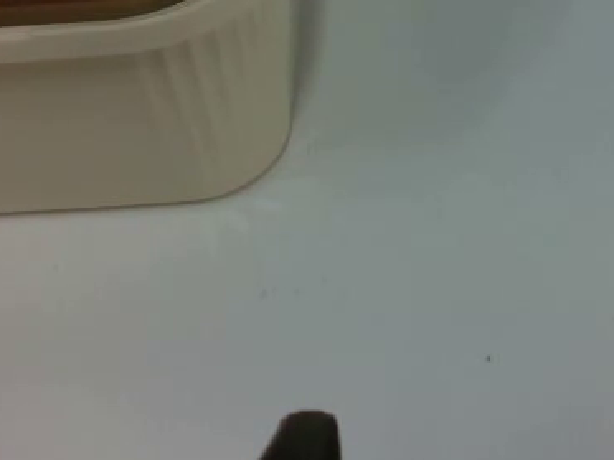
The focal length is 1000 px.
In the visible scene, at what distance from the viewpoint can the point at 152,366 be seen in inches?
17.94

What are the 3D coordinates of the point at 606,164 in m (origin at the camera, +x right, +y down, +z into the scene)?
(0.150, -0.033, 0.494)

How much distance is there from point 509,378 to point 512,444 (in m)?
0.03

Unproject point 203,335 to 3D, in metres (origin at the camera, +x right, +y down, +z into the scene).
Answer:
(-0.046, 0.048, 0.462)

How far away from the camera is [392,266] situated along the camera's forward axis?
47.2 cm

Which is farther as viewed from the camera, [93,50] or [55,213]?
[55,213]

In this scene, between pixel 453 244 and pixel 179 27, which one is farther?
pixel 453 244

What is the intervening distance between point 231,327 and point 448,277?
0.10 meters

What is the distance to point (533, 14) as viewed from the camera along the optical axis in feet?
1.88

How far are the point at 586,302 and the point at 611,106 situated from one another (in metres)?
0.13

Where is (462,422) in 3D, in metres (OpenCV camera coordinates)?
(0.065, 0.080, 0.416)

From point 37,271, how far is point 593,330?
0.869ft

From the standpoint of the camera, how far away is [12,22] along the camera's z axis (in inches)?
16.31

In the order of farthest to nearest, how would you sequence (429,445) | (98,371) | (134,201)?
(134,201)
(98,371)
(429,445)

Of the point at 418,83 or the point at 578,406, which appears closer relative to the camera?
the point at 578,406

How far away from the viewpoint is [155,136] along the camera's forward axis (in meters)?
0.47

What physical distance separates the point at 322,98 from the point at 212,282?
0.13m

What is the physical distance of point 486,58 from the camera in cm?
55.6

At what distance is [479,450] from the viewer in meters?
0.41

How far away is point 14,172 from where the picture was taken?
492 mm

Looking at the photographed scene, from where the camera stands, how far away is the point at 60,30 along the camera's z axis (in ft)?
1.33

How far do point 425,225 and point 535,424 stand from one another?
117mm

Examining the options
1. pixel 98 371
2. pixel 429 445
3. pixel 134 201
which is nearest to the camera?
pixel 429 445
